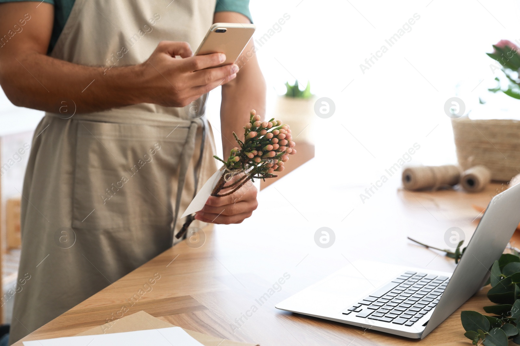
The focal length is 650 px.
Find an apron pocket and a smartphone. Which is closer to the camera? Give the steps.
Apron pocket: at (124, 174), depth ≈ 145.7 cm
Smartphone: at (227, 40), depth ≈ 122.4 cm
Compare the depths: 122.4 < 145.7
Closer to the camera: smartphone
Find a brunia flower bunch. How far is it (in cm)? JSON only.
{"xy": [256, 154], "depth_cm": 112.0}
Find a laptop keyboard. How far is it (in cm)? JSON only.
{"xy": [402, 299], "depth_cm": 110.8}
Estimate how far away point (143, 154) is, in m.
1.459
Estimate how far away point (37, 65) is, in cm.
136.4
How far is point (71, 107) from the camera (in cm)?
140.0
